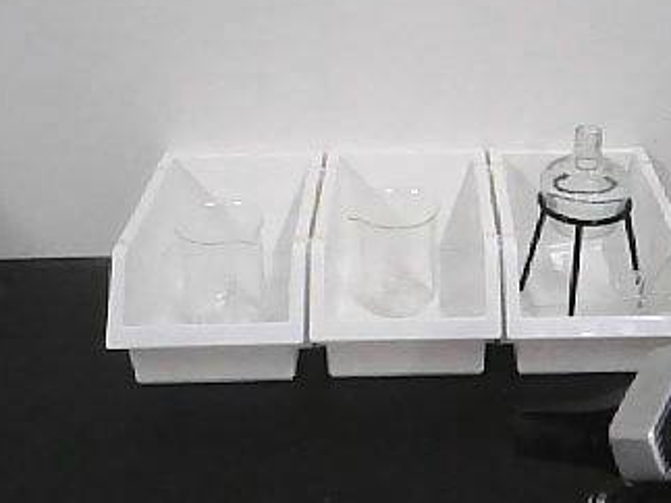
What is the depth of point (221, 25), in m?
0.940
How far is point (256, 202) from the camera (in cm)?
99.7
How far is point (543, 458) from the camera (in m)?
0.548
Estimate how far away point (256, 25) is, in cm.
94.3
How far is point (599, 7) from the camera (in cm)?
94.7
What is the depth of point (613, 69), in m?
0.976
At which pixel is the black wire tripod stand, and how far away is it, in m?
(576, 244), 1.018 m
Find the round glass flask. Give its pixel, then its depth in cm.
(588, 183), 89.4 cm
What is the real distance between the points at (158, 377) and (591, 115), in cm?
46.1
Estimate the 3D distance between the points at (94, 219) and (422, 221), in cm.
32.9
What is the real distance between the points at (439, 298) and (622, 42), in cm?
29.5
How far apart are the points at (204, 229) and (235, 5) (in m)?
0.222
